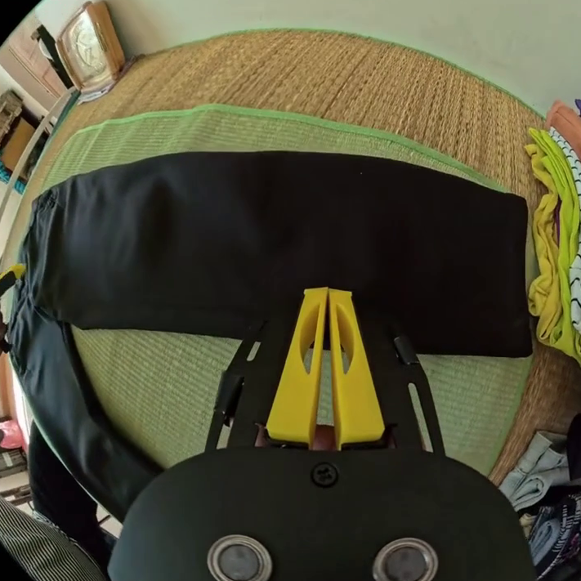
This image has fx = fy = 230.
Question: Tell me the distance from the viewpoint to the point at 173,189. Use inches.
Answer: 8.9 inches

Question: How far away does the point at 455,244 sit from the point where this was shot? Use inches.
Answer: 6.5 inches

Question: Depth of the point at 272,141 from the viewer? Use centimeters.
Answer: 22.9 centimeters

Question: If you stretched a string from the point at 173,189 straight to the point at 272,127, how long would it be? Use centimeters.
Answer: 13.1 centimeters

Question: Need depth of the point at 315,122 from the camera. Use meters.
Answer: 0.222 meters

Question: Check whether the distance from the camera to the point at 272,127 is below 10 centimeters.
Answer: no

